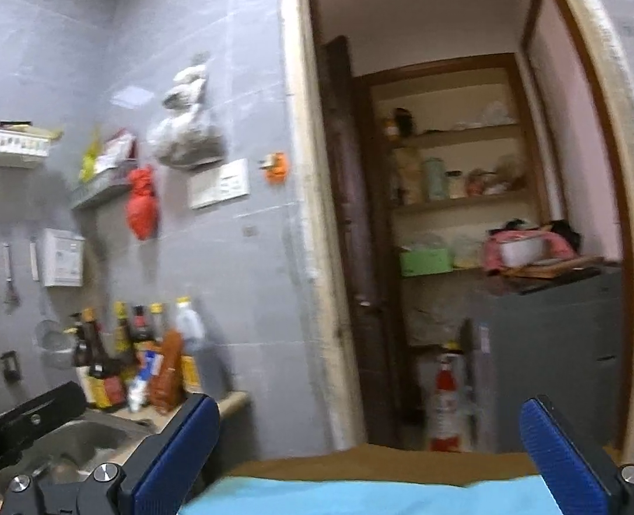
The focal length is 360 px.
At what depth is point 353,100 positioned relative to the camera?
1.476 meters

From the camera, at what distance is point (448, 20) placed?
5.622 ft

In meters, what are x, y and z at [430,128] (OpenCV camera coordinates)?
(0.639, -0.769, 1.929)

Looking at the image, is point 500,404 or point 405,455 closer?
point 405,455

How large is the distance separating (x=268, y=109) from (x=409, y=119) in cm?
137.9

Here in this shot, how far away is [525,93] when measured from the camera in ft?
5.212

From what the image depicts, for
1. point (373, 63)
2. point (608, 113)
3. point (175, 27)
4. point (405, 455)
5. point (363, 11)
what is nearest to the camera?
point (405, 455)

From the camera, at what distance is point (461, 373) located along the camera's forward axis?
1556mm

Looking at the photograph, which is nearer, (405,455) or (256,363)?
(405,455)

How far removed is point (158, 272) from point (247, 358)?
35.2 cm

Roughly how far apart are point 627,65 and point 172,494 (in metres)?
0.934

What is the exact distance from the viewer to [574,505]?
0.054 metres

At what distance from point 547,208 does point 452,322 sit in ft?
2.665

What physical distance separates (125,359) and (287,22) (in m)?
0.969

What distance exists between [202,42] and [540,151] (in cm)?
166.2

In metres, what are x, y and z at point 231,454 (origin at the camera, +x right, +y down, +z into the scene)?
(-0.254, 0.533, 0.867)

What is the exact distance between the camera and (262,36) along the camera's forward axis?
0.794 meters

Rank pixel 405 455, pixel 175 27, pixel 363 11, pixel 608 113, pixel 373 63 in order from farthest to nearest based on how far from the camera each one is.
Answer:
1. pixel 373 63
2. pixel 363 11
3. pixel 175 27
4. pixel 608 113
5. pixel 405 455

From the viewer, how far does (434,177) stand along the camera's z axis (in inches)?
74.52

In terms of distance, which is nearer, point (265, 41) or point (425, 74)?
point (265, 41)

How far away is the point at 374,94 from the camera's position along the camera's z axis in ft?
6.542

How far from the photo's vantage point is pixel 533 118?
157.6 centimetres

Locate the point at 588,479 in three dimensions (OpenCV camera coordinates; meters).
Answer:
(0.060, 0.050, 0.052)
